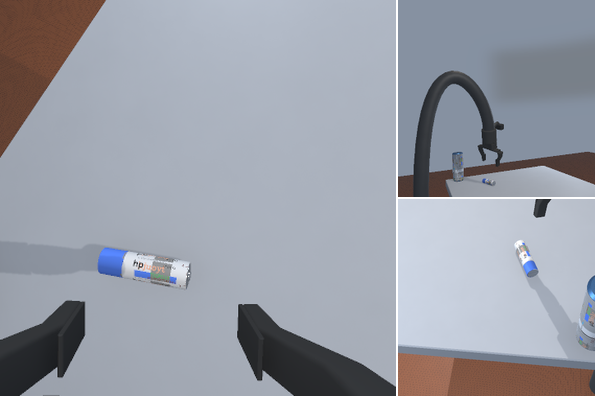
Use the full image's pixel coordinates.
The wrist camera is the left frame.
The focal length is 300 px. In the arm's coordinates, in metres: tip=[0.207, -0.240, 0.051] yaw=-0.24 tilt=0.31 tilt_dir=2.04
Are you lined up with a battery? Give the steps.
Battery: pixel (144, 267)
Going straight down, the gripper lands at: (189, 292)
Error right in the image ~ -0.031 m
Error up in the image ~ 0.018 m
Image right, in the arm's axes = (cos(yaw), sin(yaw)) = (cos(-0.24), sin(-0.24)) = (0.971, -0.238)
Image up, in the arm's axes = (-sin(yaw), cos(yaw)) = (0.238, 0.971)
Move = error right * image right + error up * image up = -0.031 * (0.971, -0.238) + 0.018 * (0.238, 0.971) = (-0.026, 0.025) m
Target = tip + move = (0.207, -0.240) + (-0.026, 0.025) = (0.181, -0.215) m
Length of the move = sqrt((-0.026)**2 + 0.025**2) = 0.036 m
Lined up (within 0.02 m)? 0.036 >= 0.02, so no
